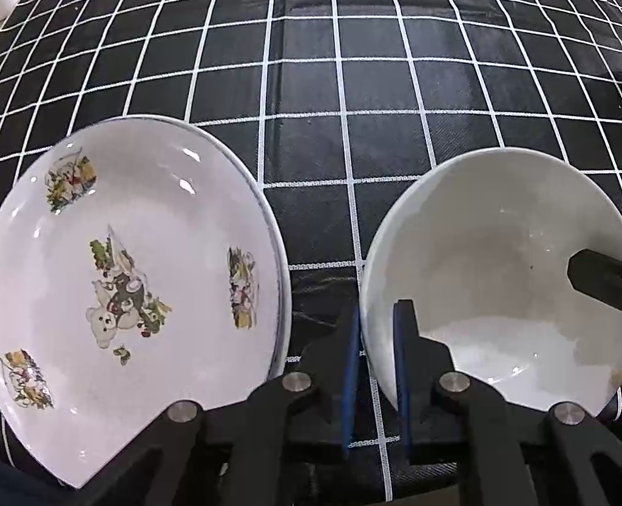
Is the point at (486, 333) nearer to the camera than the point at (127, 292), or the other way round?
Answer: the point at (486, 333)
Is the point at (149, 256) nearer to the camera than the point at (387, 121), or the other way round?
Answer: the point at (149, 256)
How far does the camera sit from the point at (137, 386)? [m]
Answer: 0.165 m
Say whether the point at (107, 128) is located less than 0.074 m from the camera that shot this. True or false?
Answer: false
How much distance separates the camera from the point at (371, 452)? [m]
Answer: 0.169 m
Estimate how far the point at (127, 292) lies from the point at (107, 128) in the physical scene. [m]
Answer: 0.085 m
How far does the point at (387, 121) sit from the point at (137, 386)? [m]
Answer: 0.208 m
